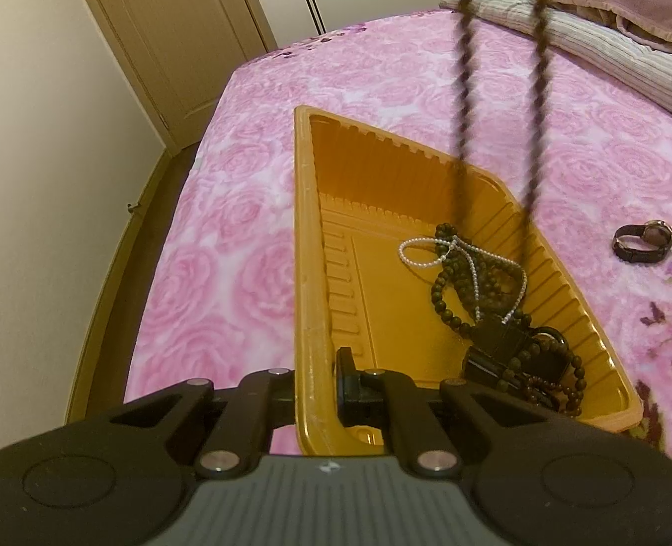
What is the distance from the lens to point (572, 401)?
18.0cm

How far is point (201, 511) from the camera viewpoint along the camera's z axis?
0.05 meters

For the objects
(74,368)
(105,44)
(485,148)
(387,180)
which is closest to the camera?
(387,180)

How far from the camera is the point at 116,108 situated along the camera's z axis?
1615mm

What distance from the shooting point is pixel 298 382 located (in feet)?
0.35

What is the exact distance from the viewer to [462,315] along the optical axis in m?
0.26

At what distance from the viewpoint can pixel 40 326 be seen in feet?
3.08

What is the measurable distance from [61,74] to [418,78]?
1593 mm

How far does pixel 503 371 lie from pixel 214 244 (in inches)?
13.41

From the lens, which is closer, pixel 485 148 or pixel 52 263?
pixel 485 148

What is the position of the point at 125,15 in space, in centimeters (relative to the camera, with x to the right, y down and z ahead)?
(-118.6, -145.2, 146.3)

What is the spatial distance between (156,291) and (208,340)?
0.12 metres

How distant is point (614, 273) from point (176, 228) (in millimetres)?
509

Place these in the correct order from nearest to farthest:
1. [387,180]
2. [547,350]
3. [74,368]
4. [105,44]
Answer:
1. [547,350]
2. [387,180]
3. [74,368]
4. [105,44]

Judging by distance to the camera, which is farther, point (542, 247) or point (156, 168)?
point (156, 168)

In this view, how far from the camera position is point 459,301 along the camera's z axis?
0.27m

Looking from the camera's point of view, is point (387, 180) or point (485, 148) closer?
point (387, 180)

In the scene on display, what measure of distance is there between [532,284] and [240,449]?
0.25 m

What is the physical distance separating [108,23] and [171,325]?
2.17 metres

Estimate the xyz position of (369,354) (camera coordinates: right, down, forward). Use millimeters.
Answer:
(18, 46, 203)

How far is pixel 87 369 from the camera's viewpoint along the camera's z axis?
3.654ft

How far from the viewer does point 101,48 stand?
147.8 cm

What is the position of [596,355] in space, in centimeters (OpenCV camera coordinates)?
(16.4, 5.3, 18.7)
